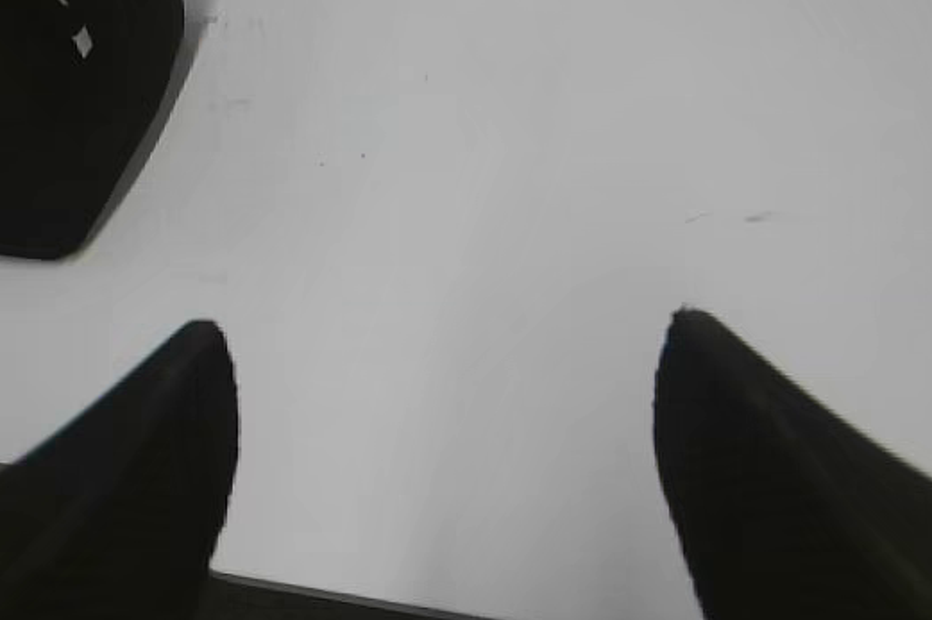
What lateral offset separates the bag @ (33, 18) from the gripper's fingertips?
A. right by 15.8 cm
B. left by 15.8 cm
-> B
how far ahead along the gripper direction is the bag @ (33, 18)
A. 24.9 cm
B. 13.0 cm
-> A
